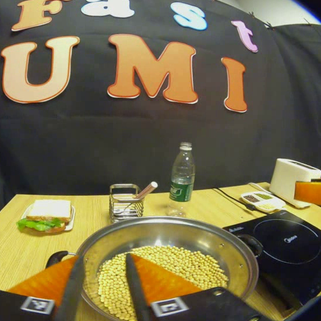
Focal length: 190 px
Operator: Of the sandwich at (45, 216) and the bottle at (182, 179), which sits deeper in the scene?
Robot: I think the bottle.
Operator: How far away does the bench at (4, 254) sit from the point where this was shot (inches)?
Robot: Close to 8.9 in.
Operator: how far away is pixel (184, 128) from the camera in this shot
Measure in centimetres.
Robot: Pixel (184, 128) sits about 77.8 cm away.
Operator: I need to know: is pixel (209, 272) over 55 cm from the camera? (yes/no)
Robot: No.
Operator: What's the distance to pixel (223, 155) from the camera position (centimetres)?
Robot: Around 87.7 cm.
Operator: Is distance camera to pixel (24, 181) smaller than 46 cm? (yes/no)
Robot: No.
